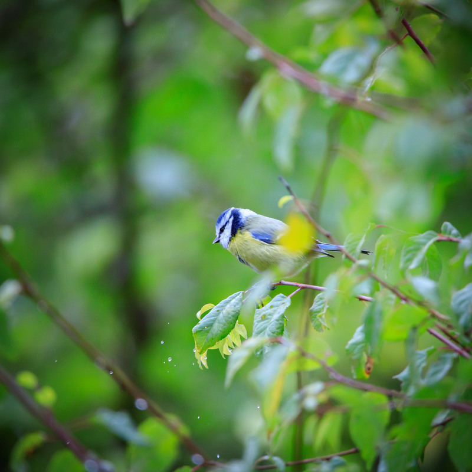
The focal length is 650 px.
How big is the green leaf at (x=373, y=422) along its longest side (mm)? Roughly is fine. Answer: The longest visible dimension of the green leaf at (x=373, y=422) is 53 millimetres.
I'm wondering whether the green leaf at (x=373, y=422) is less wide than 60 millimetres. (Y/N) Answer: Y
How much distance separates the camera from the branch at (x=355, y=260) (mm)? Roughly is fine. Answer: Relative to the camera, the branch at (x=355, y=260) sits at a depth of 463 millimetres.
